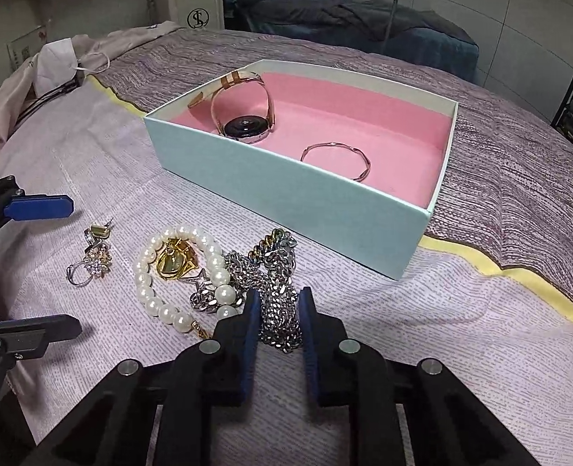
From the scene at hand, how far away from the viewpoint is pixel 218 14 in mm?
1175

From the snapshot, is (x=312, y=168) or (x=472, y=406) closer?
(x=472, y=406)

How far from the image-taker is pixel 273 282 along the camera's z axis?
0.131 metres

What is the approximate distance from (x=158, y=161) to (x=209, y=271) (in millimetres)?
134

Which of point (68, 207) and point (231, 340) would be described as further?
point (68, 207)

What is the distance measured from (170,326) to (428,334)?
0.124 m

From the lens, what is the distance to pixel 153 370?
0.069 m

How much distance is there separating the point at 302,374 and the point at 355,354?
39 millimetres

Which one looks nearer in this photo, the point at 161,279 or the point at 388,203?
the point at 388,203

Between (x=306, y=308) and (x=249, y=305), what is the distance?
2.2 centimetres

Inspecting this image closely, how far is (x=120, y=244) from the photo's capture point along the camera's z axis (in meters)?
0.153

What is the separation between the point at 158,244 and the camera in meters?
0.149

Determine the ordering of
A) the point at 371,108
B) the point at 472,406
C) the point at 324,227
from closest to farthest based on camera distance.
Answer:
the point at 472,406
the point at 324,227
the point at 371,108

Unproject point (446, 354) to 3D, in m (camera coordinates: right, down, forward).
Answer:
(0.073, 0.056, 0.099)

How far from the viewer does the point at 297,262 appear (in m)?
0.140

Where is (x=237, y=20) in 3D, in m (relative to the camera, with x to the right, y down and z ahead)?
(-0.327, -1.436, 1.389)

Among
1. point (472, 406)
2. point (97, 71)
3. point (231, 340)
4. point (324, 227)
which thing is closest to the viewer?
point (472, 406)

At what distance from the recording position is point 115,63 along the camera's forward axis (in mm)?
423

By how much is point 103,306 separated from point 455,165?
0.274 metres

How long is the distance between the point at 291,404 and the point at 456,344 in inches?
3.17

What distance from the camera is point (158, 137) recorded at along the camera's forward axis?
0.174 m

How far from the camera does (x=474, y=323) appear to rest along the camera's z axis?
0.350ft

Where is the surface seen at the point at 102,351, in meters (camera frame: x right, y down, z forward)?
(-0.094, 0.062, 0.106)
